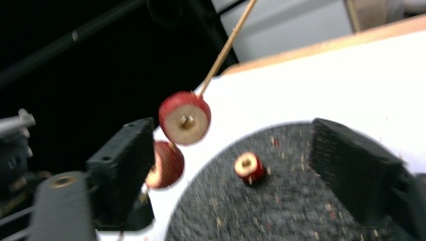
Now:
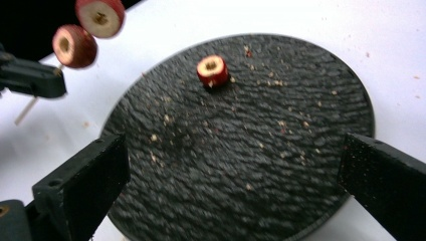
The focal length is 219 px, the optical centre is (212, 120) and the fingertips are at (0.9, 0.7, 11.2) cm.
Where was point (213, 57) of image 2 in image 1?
[246, 155]
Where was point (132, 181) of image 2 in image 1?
out of view
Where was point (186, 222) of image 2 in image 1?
out of view
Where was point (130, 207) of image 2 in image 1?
out of view
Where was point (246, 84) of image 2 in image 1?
[282, 172]
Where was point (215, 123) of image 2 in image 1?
[264, 217]
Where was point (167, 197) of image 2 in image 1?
out of view
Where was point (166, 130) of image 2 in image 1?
[220, 233]
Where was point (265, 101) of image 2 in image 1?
[305, 186]
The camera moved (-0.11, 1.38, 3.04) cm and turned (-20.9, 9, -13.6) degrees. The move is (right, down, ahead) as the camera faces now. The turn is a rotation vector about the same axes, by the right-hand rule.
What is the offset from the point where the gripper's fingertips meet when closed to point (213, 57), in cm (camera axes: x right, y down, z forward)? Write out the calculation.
Same point in image 1: (246, 155)
Lens distortion: small
With the camera's turn undone = (246, 155) rotated by (20.9, -9, 13.6) degrees = (212, 78)
Shift in y = 78 - 57 = 21 px
Pixels from centre = 78 - 120 = -42 px
Depth = (focal length · move down - pixels from centre · move ahead) / shift = (219 · 1.38 - (-42) · 3.04) / 21 = (302.22 - (-127.68)) / 21 = 429.9 / 21 = 20.5 cm
Right of the camera = (x - centre x) · depth / focal length = (213 - 212) · 20.5 / 219 = 0.1 cm
Down from the camera = (y - centre y) · depth / focal length = (57 - 120) · 20.5 / 219 = -5.9 cm
Offset = (right, down, depth) - fingertips = (0.1, -5.9, 20.5) - (0.9, 0.7, 11.2) = (-0.8, -6.6, 9.3) cm
Between the fingers? no
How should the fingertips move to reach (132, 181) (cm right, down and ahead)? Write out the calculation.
Same point in image 1: out of view, so can't triangulate
Depth ≈ 15.8 cm
Right of the camera = (x - centre x) · depth / focal length = (132 - 212) · 15.8 / 219 = -5.8 cm
Down from the camera = (y - centre y) · depth / focal length = (181 - 120) · 15.8 / 219 = 4.4 cm
Offset = (right, down, depth) - fingertips = (-5.8, 4.4, 15.8) - (0.9, 0.7, 11.2) = (-6.7, 3.7, 4.6) cm
Between the fingers? no
